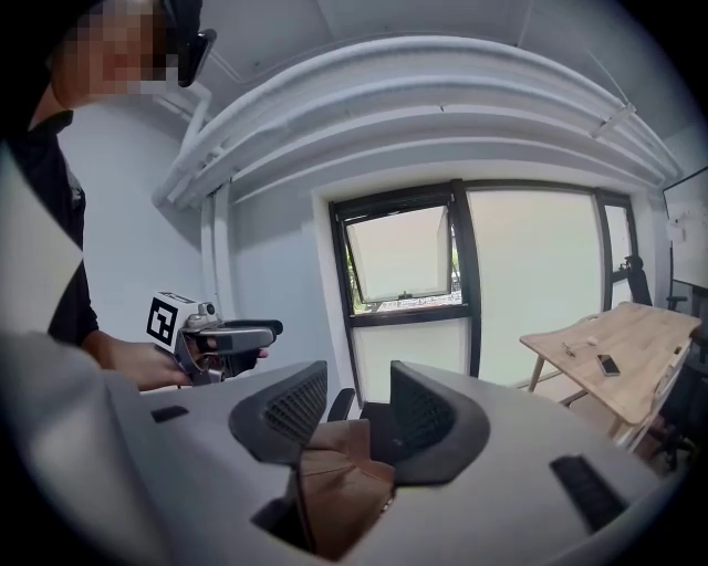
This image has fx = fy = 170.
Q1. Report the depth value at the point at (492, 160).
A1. It's roughly 68.9cm from the lens.

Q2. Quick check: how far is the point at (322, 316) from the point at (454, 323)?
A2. ~94.8cm

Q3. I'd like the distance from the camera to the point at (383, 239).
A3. About 131.5cm from the camera.

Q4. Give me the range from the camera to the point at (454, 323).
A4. Depth: 113.5cm.

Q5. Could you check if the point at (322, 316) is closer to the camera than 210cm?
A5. yes

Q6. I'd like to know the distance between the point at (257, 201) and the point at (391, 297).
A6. It's about 135.3cm.

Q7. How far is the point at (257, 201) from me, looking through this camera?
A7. Approximately 105.2cm.

